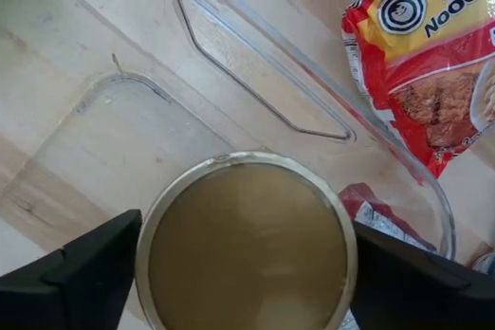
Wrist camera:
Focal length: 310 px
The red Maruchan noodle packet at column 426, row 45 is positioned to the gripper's right.
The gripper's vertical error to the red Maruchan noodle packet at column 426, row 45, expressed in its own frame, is 2.4 inches up.
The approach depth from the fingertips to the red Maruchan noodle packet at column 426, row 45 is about 3.4 inches.
